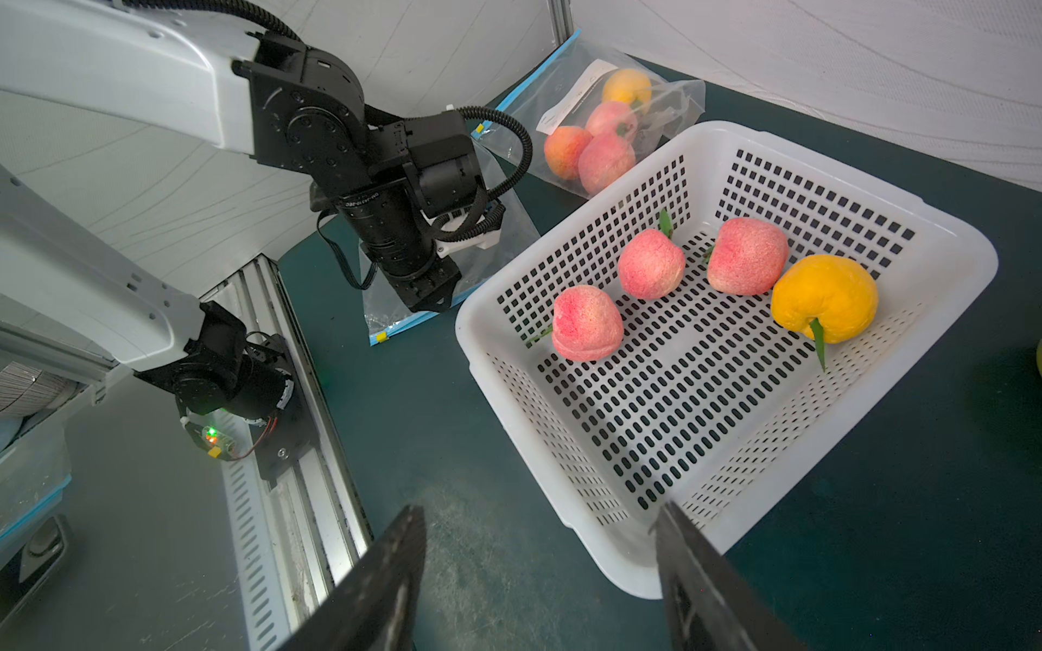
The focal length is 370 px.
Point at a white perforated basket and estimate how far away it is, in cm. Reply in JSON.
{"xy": [636, 580], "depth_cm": 21.6}
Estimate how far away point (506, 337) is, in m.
0.39
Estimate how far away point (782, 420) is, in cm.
29.4
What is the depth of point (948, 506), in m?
0.28
